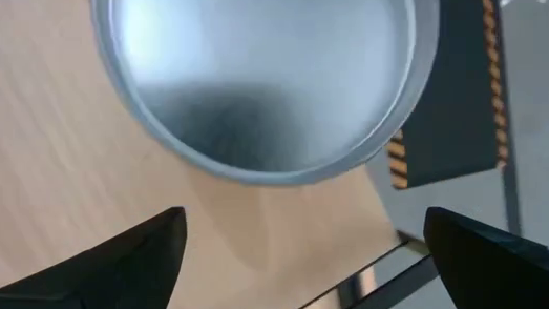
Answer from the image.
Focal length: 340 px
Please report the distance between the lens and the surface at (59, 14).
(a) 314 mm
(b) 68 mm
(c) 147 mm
(c)

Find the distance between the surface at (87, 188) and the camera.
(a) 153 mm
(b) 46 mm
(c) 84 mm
(a)

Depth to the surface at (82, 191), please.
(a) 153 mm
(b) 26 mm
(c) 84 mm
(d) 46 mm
(a)

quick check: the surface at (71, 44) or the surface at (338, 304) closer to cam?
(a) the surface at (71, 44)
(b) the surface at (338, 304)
(a)

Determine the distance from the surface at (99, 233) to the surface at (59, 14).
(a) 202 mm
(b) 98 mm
(b)

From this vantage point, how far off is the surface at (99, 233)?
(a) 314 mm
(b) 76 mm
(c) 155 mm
(c)

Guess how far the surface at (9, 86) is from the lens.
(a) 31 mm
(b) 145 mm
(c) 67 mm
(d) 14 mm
(b)

